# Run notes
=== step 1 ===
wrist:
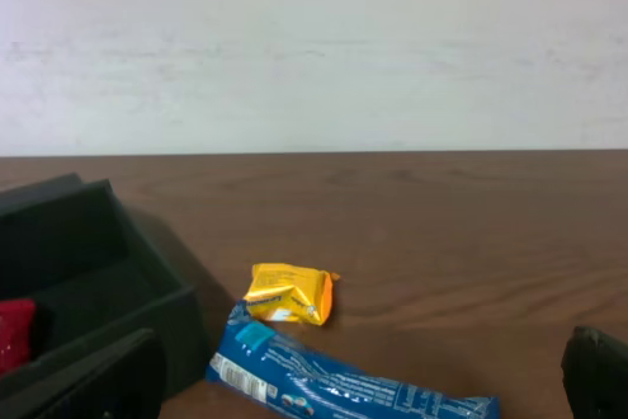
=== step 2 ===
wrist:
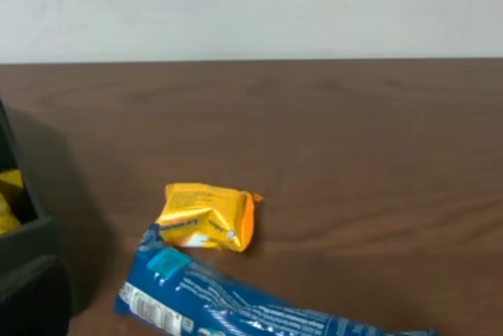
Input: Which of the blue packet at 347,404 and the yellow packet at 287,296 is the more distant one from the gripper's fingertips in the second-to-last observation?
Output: the yellow packet
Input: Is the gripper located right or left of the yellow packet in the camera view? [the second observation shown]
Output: right
